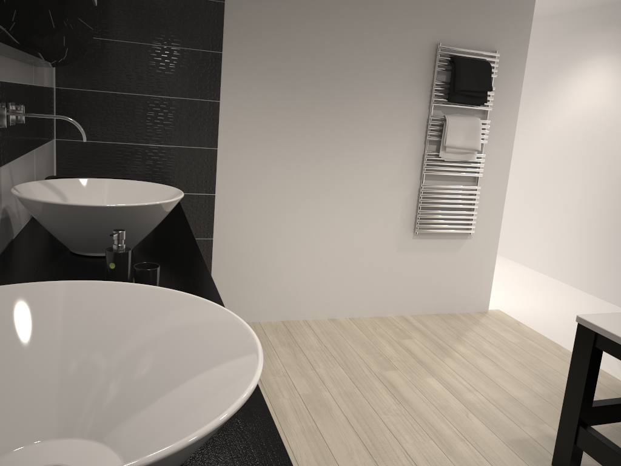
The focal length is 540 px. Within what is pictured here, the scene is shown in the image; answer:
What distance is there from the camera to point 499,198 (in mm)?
3946

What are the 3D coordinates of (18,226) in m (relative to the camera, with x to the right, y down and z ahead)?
(-1.12, 0.04, 2.06)

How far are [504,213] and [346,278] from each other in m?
2.98

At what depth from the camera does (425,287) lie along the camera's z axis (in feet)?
12.8

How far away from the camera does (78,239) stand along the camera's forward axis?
1.74 meters

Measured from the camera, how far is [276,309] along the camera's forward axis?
358cm

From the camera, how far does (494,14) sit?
3.63m

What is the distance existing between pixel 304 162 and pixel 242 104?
0.53 meters

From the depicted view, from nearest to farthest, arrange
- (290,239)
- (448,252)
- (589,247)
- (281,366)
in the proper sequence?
(281,366), (290,239), (448,252), (589,247)

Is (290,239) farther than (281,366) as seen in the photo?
Yes

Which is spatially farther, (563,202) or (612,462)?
(563,202)

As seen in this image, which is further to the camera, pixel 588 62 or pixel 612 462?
pixel 588 62

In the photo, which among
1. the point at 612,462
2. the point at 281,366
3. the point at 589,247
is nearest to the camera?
the point at 612,462

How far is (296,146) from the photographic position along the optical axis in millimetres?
3393

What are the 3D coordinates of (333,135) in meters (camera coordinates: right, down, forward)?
(0.15, -0.51, 3.46)

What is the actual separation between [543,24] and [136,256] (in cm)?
508

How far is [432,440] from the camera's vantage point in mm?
2400

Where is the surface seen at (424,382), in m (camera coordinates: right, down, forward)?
(0.62, 0.91, 2.92)

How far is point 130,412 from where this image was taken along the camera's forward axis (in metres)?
0.84

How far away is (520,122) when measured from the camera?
5.73m

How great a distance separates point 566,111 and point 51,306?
5.23 metres

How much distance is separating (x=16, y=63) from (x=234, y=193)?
1556 millimetres

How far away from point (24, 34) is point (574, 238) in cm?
489
